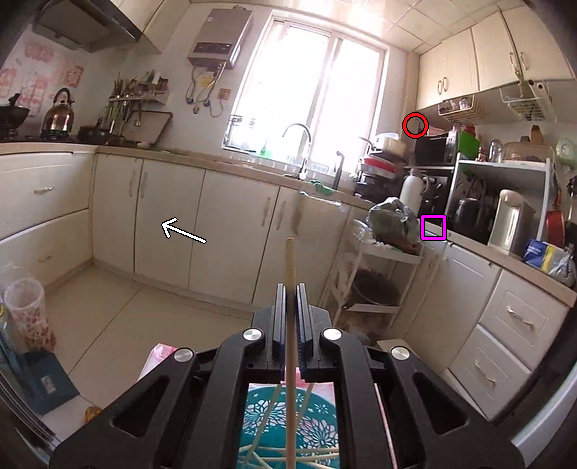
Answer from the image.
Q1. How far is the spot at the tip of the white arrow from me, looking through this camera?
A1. That's 103.1 centimeters.

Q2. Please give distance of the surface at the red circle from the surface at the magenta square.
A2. Somewhere around 72.2 centimeters.

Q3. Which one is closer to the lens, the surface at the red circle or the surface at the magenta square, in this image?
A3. I'd say the surface at the magenta square.

